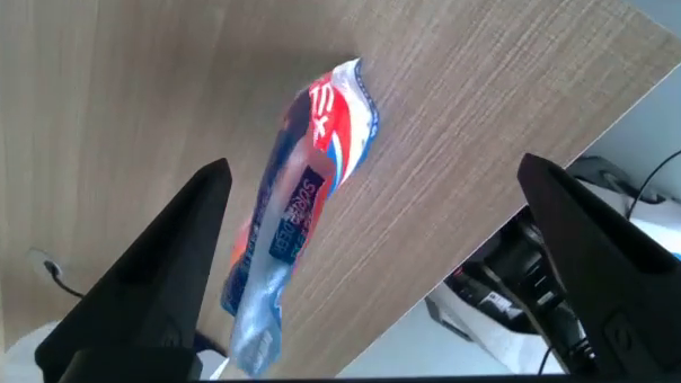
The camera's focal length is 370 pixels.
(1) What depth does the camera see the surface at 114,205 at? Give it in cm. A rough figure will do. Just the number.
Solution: 41
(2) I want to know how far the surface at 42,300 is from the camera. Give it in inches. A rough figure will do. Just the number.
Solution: 23
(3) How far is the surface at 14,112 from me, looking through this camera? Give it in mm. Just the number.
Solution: 400
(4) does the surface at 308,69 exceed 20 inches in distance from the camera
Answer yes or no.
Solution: No.
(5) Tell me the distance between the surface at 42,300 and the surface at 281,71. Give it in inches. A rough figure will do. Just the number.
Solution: 23
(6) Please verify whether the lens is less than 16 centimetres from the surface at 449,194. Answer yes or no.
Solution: No.
